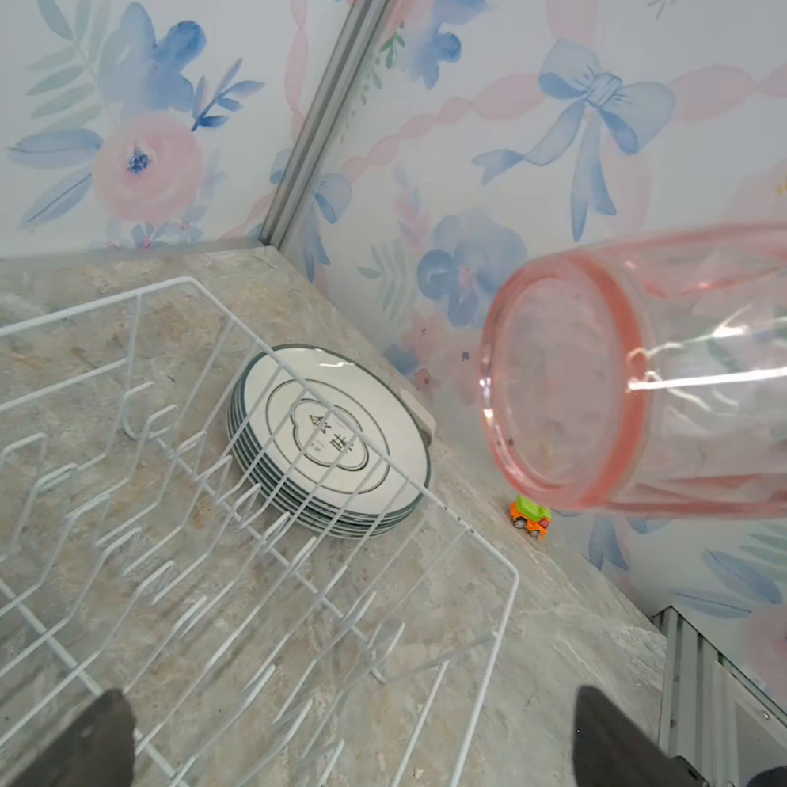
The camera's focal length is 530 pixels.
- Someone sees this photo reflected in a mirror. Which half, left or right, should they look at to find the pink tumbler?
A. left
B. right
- A
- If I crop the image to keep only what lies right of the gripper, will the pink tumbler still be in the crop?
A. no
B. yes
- B
